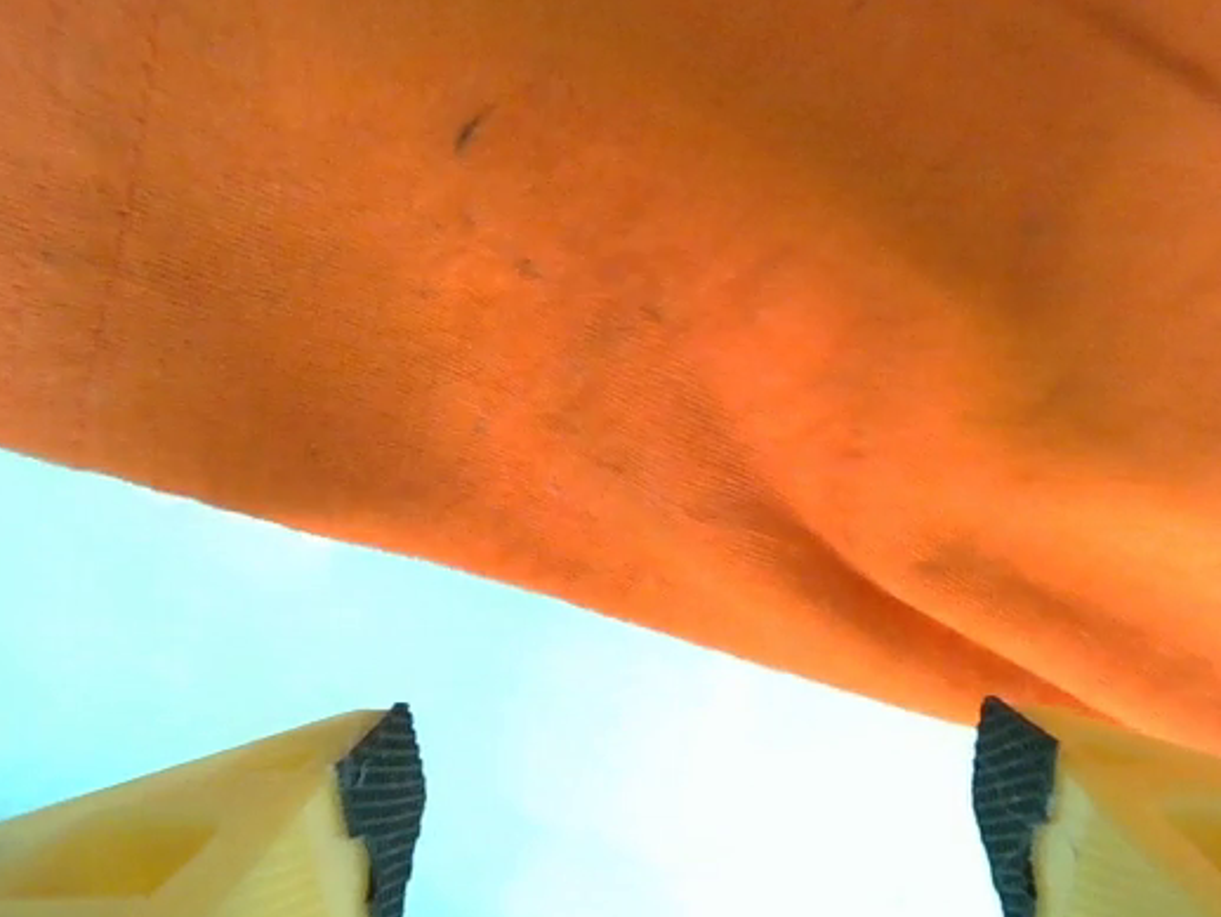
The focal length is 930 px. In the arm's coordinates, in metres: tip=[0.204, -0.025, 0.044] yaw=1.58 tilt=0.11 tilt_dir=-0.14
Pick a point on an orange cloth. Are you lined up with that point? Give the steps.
Orange cloth: at (859, 267)
Going straight down, the gripper lands at: (697, 563)
Gap right in the picture ≈ 0.017 m
Gap up in the picture ≈ 0.040 m
Picture right, in the arm's axes = (cos(yaw), sin(yaw)) = (cos(1.58), sin(1.58)) = (-0.009, 1.000)
Picture up, in the arm's axes = (-sin(yaw), cos(yaw)) = (-1.000, -0.009)
Move = gap right × picture right + gap up × picture up = 0.017 × (-0.009, 1.000) + 0.040 × (-1.000, -0.009) = (-0.040, 0.017) m
New position = tip + move = (0.204, -0.025) + (-0.040, 0.017) = (0.164, -0.008) m
Distance to move = √((-0.040)² + 0.017²) = 0.043 m
Lined up (within 0.02 m)? 0.043 ≥ 0.02, so no
